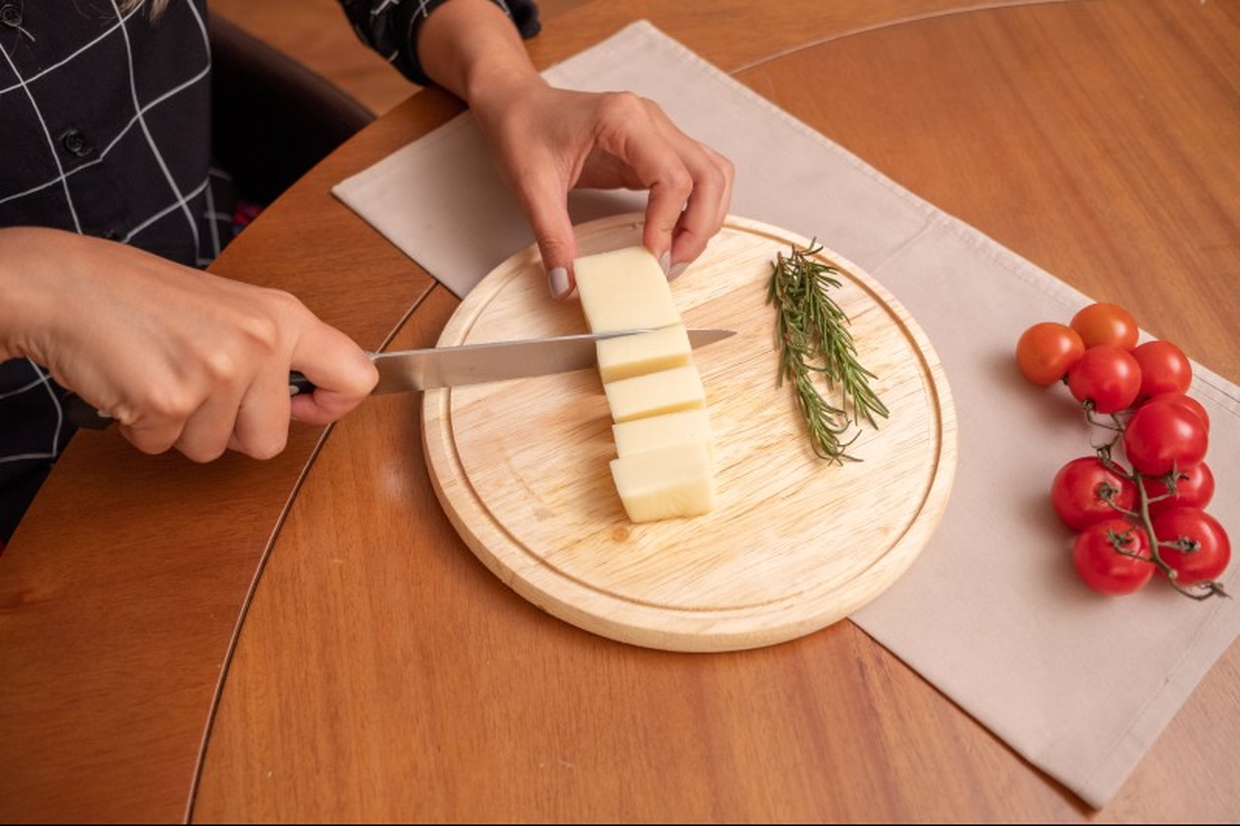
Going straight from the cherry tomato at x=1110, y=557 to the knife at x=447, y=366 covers 32.7 cm.
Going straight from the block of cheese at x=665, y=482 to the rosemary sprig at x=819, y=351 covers 12.9 cm.
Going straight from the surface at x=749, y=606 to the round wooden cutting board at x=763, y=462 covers 8.0 cm.
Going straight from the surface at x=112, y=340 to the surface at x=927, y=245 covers 44.2 cm.
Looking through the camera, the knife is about 75.4 cm away.
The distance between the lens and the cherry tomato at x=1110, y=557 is 69.9 cm.
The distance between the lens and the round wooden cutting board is 74.8 cm.
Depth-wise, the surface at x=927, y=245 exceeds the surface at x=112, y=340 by 18.9 cm.
